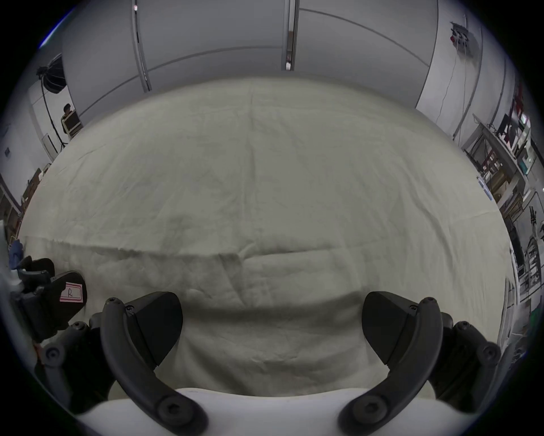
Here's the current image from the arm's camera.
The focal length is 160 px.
[request] Depth reading at pixel (290, 84)? Round it.
[reply] Roughly 29 cm from the viewpoint.
[request] Depth estimate for pixel (390, 102), please. Round it.
[reply] Approximately 37 cm.
[request] camera distance: pixel (151, 144) less than pixel (315, 92)?
[reply] Yes.
[request] Estimate the distance from the camera to pixel (146, 115). Round it.
[reply] Depth: 21 cm.
[request] Which one is deeper in the image, pixel (188, 125) or pixel (154, 109)?
[reply] Pixel (154, 109), by depth.
[request] Give the 3D distance separating pixel (151, 144) and pixel (188, 125). Round it.
[reply] Close to 6 cm.
